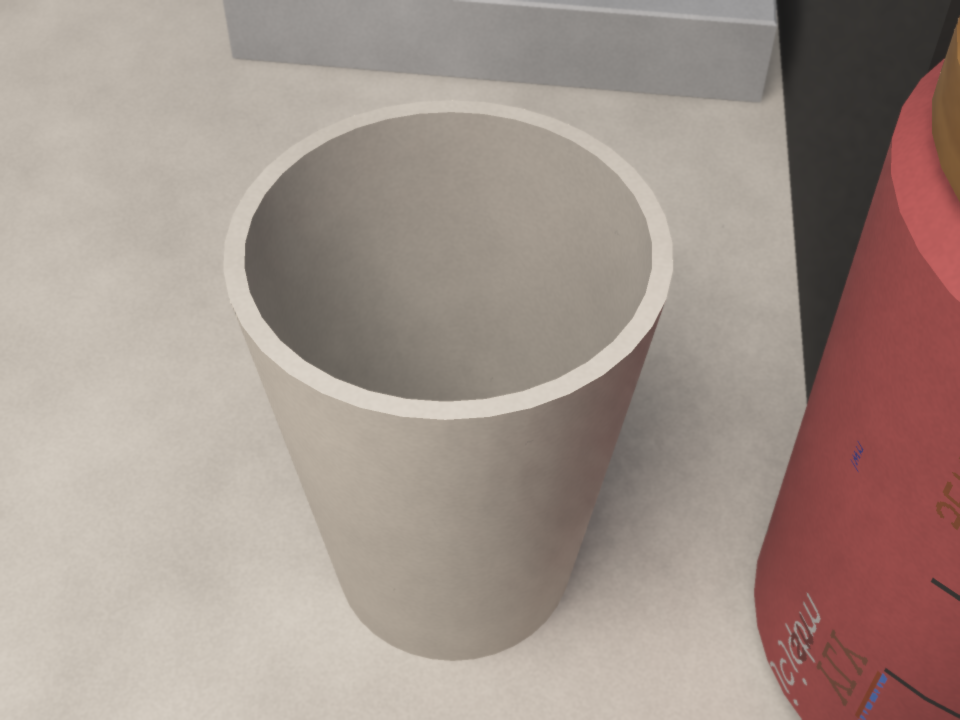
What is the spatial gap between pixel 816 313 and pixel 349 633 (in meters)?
0.119

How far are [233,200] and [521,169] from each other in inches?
5.00

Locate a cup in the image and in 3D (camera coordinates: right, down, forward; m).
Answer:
(447, 310), at (-0.006, -0.009, 0.238)

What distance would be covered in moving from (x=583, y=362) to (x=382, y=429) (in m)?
0.062

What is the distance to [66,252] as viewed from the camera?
0.309m

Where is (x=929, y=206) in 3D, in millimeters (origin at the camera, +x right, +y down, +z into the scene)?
(54, -19, 157)

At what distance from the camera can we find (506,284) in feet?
0.760

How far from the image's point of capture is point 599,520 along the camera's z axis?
0.858 feet

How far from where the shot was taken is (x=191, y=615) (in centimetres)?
24.7

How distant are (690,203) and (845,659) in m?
0.144

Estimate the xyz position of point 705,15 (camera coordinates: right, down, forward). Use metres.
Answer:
(0.057, -0.087, 0.329)

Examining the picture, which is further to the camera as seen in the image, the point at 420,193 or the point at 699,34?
the point at 699,34

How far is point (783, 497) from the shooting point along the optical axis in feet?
0.729

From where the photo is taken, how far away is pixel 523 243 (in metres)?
0.224

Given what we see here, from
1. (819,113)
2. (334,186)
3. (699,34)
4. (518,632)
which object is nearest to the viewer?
(334,186)

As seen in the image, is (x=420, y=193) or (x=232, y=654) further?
(x=232, y=654)

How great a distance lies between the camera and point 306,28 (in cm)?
34.6

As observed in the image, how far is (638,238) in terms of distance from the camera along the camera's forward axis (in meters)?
0.198
